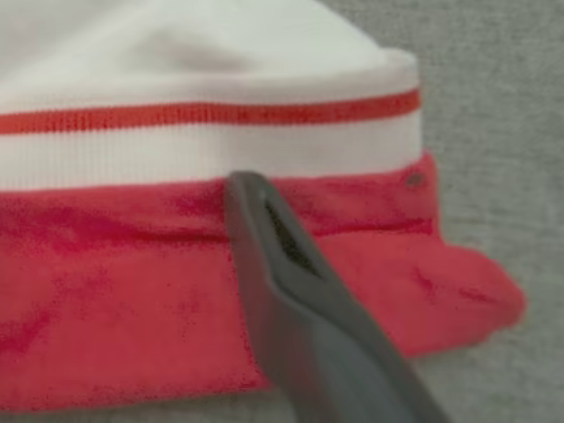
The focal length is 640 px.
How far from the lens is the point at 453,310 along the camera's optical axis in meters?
0.109

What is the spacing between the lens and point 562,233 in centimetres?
12.4

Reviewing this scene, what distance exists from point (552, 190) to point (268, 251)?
5.8 centimetres

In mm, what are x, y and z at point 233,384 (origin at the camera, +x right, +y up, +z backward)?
(-7, -25, -100)

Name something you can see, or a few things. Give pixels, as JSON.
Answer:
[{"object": "red band", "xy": [90, 121]}]

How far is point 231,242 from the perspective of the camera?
105 millimetres

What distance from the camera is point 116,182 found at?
0.343ft

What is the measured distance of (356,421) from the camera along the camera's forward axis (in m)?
0.076

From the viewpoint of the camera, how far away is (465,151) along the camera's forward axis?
130 mm

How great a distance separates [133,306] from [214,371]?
0.015m

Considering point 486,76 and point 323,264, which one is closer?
point 323,264

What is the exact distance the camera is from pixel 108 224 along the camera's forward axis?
104 mm

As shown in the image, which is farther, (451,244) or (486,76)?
(486,76)

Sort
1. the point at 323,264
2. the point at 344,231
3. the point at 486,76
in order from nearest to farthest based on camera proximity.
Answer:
the point at 323,264
the point at 344,231
the point at 486,76

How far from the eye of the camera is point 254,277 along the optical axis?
0.094m

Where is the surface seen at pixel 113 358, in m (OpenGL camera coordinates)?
(-0.024, -0.022, -0.097)

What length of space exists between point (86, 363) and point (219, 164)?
38 mm
